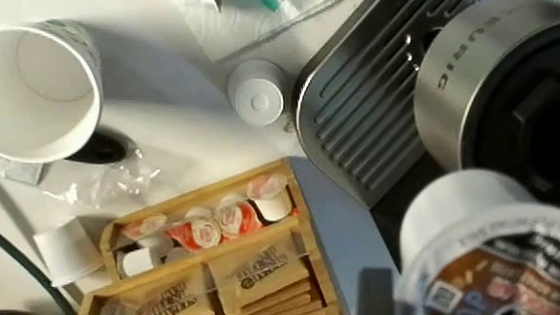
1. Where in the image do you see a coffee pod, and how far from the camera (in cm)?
column 512, row 308, 15 centimetres
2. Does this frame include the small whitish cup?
Yes.
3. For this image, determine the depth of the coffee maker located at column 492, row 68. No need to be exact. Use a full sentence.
In camera coordinates, the coffee maker located at column 492, row 68 has a depth of 34 centimetres.
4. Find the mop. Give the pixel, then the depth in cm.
No mop in view, so I can't say.
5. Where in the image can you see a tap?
No tap in view, so I can't say.
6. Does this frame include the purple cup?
No.
